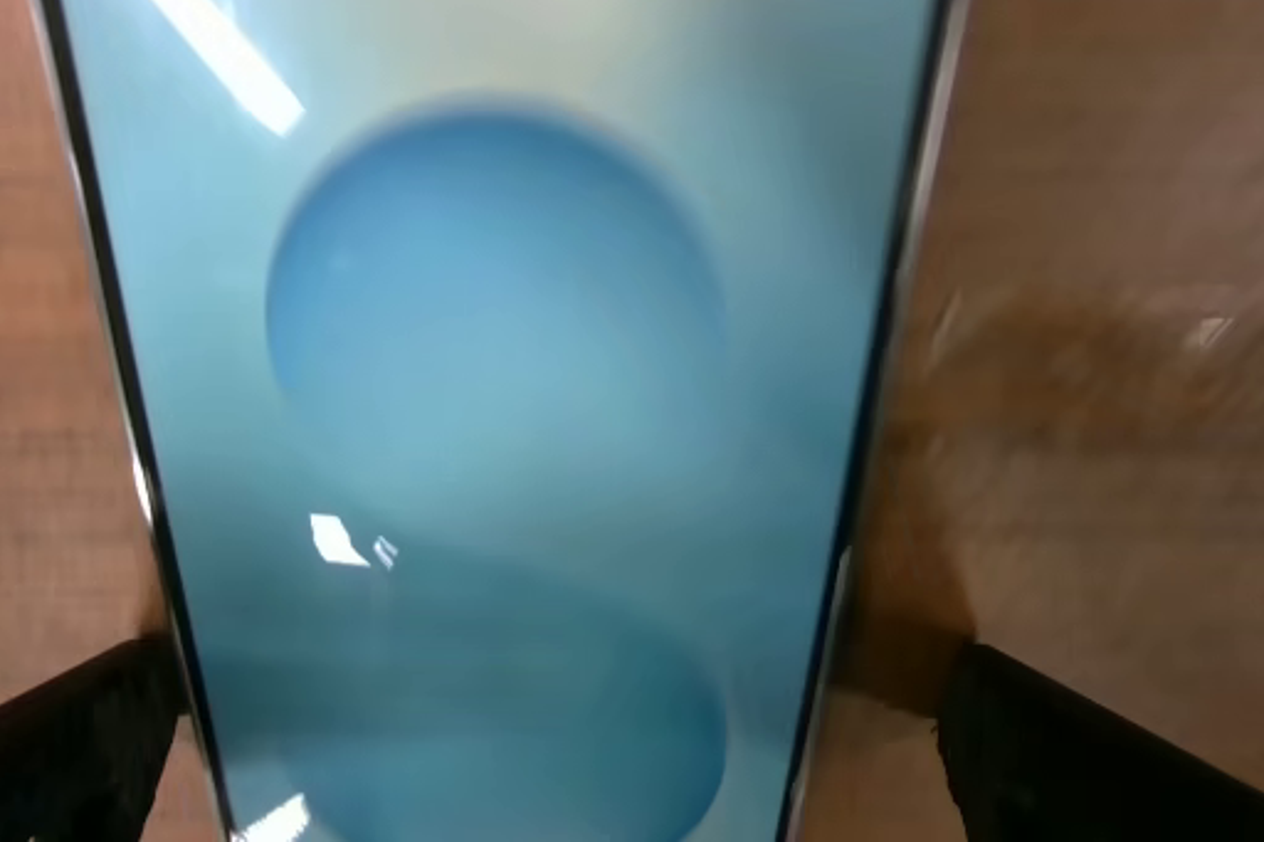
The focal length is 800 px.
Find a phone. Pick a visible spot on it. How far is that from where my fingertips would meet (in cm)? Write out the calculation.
Where the fingertips would meet: at (561, 682), depth ≈ 9.5 cm
Phone: at (504, 188), depth ≈ 7.1 cm
Forward = object depth - fingertip depth = 7.1 - 9.5 = -2.4 cm
Right of the fingertips ≈ -0.5 cm
Down from the fingertips ≈ -5.2 cm
Straight-line distance = sqrt(forward^2 + right^2 + down^2) = sqrt((-2.4)^2 + (-0.5)^2 + (-5.2)^2) = 5.7 cm
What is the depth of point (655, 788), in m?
0.102
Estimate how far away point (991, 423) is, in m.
0.084
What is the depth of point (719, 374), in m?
0.079
